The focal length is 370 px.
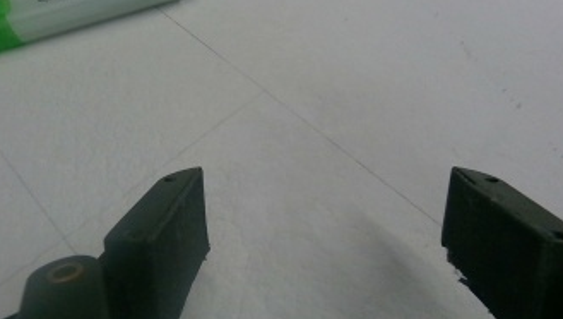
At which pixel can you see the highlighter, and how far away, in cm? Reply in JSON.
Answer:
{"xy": [59, 9], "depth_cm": 17.1}

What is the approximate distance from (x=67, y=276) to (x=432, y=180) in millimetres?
121

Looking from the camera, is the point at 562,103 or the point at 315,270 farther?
the point at 562,103

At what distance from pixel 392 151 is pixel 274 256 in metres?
0.062

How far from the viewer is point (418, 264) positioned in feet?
0.399

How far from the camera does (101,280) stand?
0.203 feet

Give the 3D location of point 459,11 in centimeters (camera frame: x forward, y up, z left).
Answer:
(19.2, 7.7, -9.2)

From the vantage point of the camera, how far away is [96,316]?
0.054m

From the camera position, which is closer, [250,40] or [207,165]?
[207,165]

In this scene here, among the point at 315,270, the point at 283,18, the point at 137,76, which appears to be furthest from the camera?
the point at 283,18

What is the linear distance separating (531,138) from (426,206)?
59 millimetres

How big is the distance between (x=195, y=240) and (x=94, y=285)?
31mm

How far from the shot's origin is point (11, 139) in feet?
0.483

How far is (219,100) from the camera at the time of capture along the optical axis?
158mm

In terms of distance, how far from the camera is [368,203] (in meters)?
0.133

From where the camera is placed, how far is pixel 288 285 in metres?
0.118

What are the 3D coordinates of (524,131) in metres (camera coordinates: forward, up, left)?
(0.151, 0.012, -0.101)

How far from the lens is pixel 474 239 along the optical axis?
8.4 cm
